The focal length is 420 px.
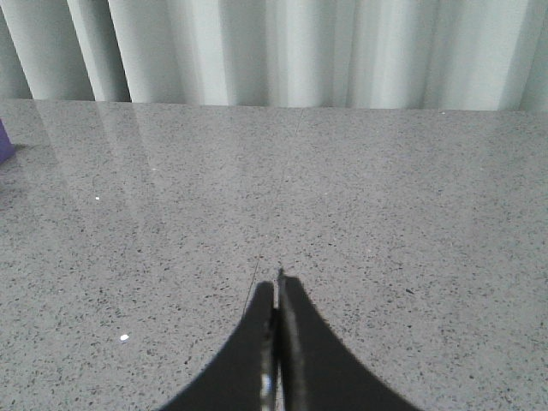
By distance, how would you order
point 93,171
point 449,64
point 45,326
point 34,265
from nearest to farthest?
point 45,326 < point 34,265 < point 93,171 < point 449,64

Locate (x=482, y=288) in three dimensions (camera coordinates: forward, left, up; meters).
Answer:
(0.327, -0.162, -0.071)

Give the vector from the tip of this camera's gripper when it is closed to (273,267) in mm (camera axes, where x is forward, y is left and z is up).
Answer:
(237, 1, -28)

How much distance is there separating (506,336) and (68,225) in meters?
0.386

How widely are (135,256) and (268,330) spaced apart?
31.2 cm

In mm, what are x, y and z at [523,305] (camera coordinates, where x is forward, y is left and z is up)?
(311, -184, -80)

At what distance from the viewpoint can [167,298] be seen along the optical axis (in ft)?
1.085

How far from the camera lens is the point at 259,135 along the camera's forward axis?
56.3 centimetres

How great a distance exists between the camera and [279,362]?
9.1 cm

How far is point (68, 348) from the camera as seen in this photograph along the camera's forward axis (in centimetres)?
29.6

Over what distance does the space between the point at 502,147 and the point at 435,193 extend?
0.461ft

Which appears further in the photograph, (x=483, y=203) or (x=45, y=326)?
(x=483, y=203)

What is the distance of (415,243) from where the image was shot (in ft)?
1.219

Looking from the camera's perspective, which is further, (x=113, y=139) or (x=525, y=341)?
(x=113, y=139)

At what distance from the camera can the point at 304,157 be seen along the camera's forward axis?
507 mm

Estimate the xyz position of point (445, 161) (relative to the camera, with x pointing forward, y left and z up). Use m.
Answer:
(0.486, -0.200, 0.039)

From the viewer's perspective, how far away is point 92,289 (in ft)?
1.123

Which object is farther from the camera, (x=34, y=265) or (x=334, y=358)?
(x=34, y=265)

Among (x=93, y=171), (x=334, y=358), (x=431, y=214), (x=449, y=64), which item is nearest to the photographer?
(x=334, y=358)

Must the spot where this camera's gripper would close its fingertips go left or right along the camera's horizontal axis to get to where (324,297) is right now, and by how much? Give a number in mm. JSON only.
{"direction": "right", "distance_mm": 38}

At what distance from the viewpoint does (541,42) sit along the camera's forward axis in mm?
575

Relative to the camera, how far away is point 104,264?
0.367 meters

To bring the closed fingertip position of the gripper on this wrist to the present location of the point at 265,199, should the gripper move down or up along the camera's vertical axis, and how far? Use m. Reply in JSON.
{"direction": "up", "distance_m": 0.028}

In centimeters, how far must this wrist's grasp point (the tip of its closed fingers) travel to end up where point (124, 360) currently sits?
21.4

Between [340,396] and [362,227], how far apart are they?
33.7 centimetres

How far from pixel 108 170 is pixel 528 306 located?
1.445ft

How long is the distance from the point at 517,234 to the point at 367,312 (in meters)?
0.169
